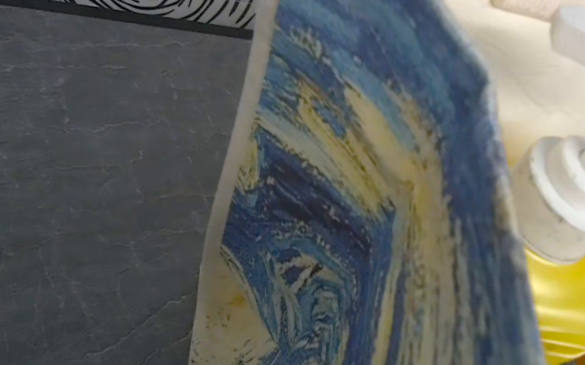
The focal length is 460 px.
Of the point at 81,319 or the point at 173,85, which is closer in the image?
the point at 81,319

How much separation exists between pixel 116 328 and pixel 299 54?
0.248 meters

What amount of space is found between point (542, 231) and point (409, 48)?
74mm

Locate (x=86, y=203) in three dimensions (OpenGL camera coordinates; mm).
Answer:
(-130, -12, -362)

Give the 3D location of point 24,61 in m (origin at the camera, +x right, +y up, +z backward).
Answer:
(-0.192, 0.086, -0.415)

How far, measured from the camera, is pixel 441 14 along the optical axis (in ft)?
0.263

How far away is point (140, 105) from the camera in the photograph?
0.415 meters

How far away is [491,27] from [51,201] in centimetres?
30.6

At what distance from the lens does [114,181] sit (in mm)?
375

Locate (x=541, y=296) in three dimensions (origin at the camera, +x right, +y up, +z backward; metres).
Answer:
(0.077, -0.034, -0.132)

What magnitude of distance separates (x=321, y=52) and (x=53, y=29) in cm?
38.4

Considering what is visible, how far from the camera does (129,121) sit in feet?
1.330

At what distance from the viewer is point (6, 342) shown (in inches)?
12.19

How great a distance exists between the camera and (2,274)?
329 mm

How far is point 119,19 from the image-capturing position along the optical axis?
473mm

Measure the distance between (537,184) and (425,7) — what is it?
69mm

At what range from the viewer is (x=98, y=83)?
41.9 cm

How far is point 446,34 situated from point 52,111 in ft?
1.223

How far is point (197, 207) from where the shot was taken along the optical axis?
0.376m
